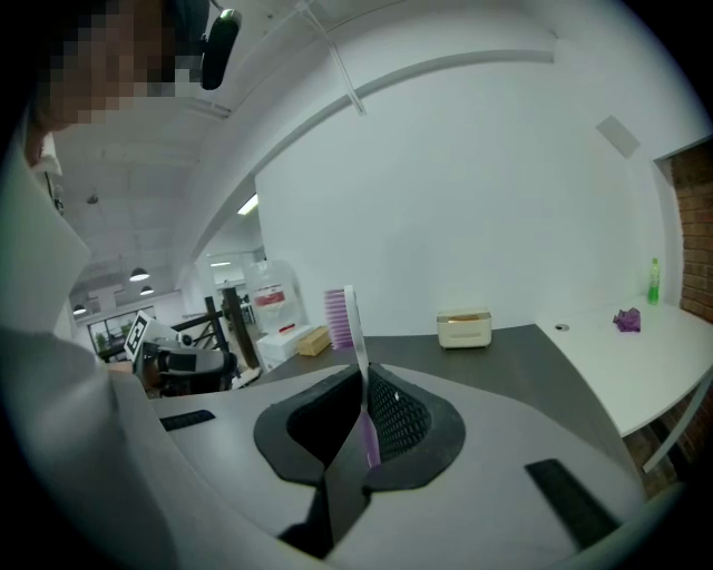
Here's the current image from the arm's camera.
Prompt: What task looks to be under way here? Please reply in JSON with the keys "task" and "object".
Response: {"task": "picking up or moving an object with a gripper", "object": "toothbrush"}

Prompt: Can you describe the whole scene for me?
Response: A wide fisheye view shows a gripper with black fingers holding a white and purple toothbrush above a dark tabletop in a bright, white-walled room. A cream-coloured box and a small tan block sit on the dark surface, while a white table to the right has a crumpled purple item and a green bottle on it. On the left there is some robotic-looking equipment, and part of a person with a blurred face is visible at the upper left.

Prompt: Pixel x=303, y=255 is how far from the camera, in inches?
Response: approximately 38.2 inches

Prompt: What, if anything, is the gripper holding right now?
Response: A white and purple toothbrush.

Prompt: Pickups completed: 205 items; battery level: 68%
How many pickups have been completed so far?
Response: So far, 205 items have been picked up.

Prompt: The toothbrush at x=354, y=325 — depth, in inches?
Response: approximately 3.9 inches

